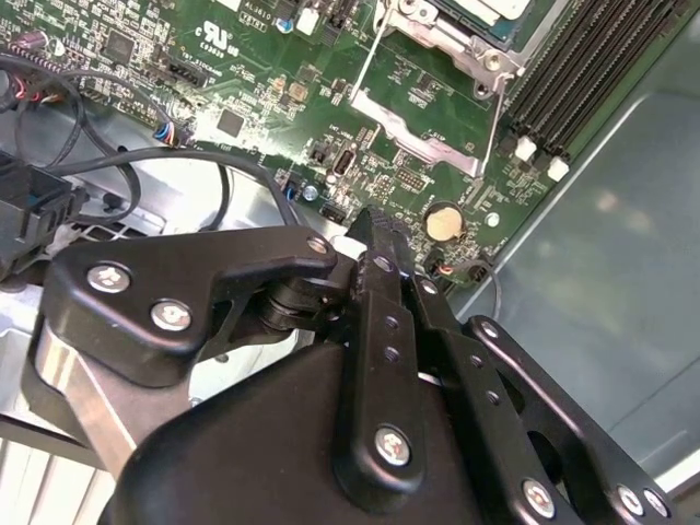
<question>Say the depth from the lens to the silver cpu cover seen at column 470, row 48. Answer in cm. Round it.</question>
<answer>Around 19 centimetres.</answer>
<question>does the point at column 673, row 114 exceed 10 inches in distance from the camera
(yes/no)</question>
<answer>No.</answer>
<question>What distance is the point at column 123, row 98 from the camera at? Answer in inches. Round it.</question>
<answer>8 inches.</answer>
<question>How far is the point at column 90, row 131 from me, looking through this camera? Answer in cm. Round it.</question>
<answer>21 centimetres.</answer>
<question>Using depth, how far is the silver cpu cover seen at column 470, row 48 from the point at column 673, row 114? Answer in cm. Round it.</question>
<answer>About 9 centimetres.</answer>
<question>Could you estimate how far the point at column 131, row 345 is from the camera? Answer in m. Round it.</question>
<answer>About 0.06 metres.</answer>
